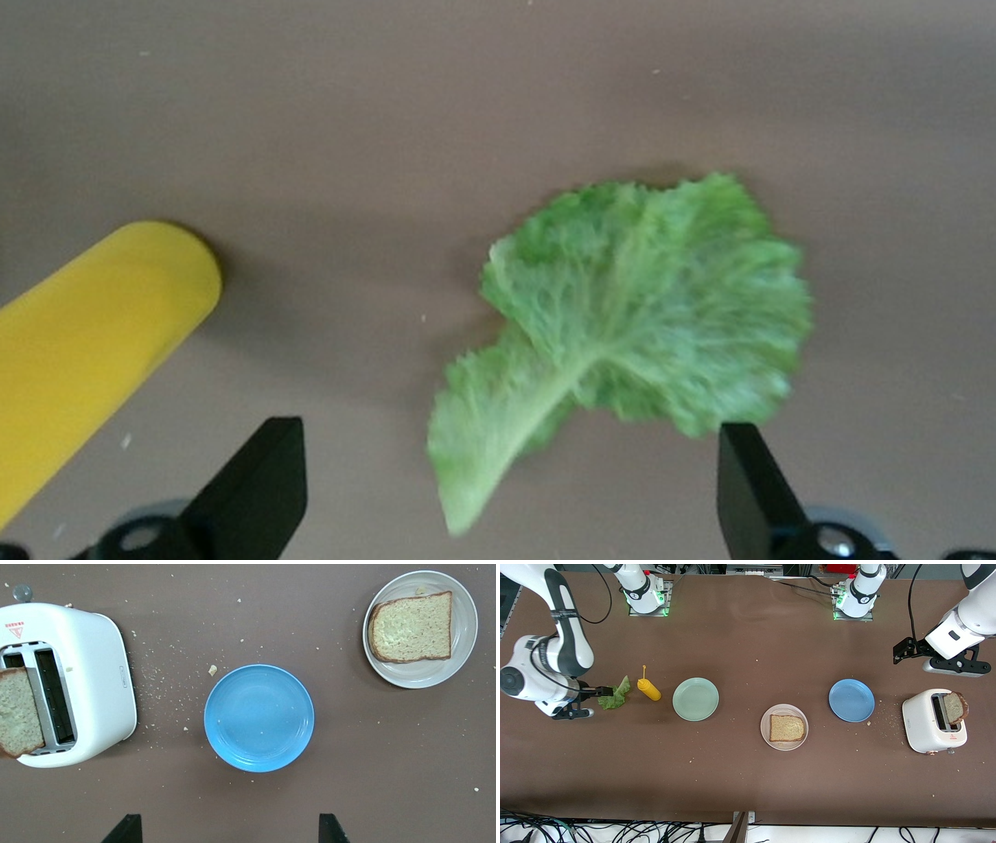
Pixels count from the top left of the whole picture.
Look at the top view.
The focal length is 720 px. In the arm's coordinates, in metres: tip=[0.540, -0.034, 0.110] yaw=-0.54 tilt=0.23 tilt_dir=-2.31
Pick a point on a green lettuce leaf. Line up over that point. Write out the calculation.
Green lettuce leaf: pixel (643, 305)
Spot straight below the gripper: (544, 245)
Gap right in the image ≈ 0.035 m
Gap up in the image ≈ -0.020 m
Image right, in the arm's axes = (cos(yaw), sin(yaw)) = (cos(-0.54), sin(-0.54)) = (0.858, -0.514)
Image up, in the arm's axes = (-sin(yaw), cos(yaw)) = (0.514, 0.858)
Move = gap right × image right + gap up × image up = 0.035 × (0.858, -0.514) + (-0.020) × (0.514, 0.858) = (0.020, -0.035) m
Goal = tip + move = (0.540, -0.034) + (0.020, -0.035) = (0.560, -0.069) m
Distance to move = √(0.020² + (-0.035)²) = 0.040 m
Lined up before the move (within 0.02 m)? 0.040 ≥ 0.02, so no
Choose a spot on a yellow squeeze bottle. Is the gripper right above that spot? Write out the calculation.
Yellow squeeze bottle: pixel (72, 361)
Spot straight below the gripper: (544, 245)
Gap right in the image ≈ -0.136 m
Gap up in the image ≈ -0.008 m
Image right, in the arm's axes = (cos(yaw), sin(yaw)) = (cos(-0.54), sin(-0.54)) = (0.858, -0.514)
Image up, in the arm's axes = (-sin(yaw), cos(yaw)) = (0.514, 0.858)
Move = gap right × image right + gap up × image up = -0.136 × (0.858, -0.514) + (-0.008) × (0.514, 0.858) = (-0.121, 0.063) m
Goal = tip + move = (0.540, -0.034) + (-0.121, 0.063) = (0.419, 0.029) m
Distance to move = √((-0.121)² + 0.063²) = 0.136 m
Lined up (within 0.02 m)? 0.136 ≥ 0.02, so no
